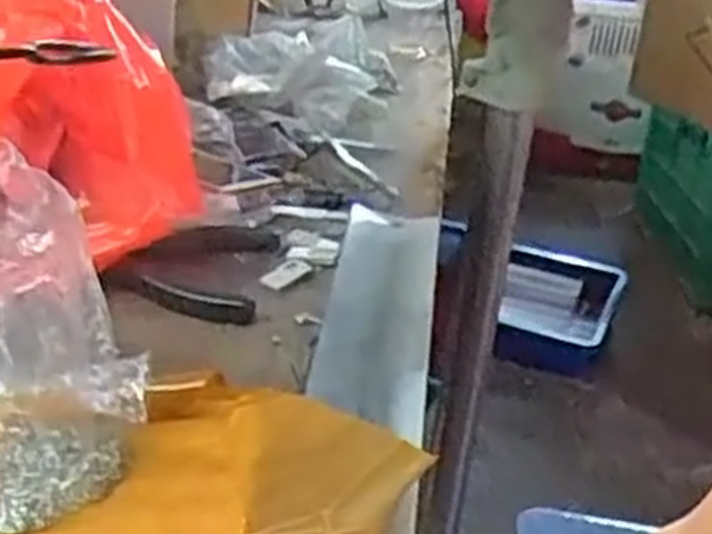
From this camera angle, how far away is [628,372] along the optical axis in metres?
1.833

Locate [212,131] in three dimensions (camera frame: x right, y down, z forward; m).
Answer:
(-0.099, -0.093, 0.733)

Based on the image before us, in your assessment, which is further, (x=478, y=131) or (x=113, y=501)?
(x=478, y=131)

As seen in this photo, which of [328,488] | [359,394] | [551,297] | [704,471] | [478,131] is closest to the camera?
[328,488]

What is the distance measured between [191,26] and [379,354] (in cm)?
48.4

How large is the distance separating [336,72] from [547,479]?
102.5 centimetres

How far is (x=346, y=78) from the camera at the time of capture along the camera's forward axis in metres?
0.830

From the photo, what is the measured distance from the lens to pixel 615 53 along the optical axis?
2.674m

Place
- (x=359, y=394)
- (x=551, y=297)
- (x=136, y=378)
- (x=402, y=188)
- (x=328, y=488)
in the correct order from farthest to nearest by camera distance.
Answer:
(x=551, y=297) > (x=402, y=188) > (x=359, y=394) > (x=136, y=378) > (x=328, y=488)

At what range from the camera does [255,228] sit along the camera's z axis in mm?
622

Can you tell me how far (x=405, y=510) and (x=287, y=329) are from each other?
17.5 centimetres

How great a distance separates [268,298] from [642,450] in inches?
50.57

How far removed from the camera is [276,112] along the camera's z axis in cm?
82.3

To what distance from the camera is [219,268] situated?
23.31 inches

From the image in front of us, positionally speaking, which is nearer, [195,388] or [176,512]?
[176,512]

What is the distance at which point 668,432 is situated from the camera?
172.9 cm

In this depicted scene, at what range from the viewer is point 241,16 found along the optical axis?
3.061 ft

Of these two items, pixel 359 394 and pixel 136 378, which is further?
pixel 359 394

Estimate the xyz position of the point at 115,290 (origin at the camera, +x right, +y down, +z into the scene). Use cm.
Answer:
(-12.7, 1.3, 55.8)

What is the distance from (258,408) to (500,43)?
1.578 feet

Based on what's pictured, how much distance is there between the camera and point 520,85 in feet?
2.718

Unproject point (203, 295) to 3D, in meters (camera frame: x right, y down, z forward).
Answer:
(-0.078, 0.015, 0.547)

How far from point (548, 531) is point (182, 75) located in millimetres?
699
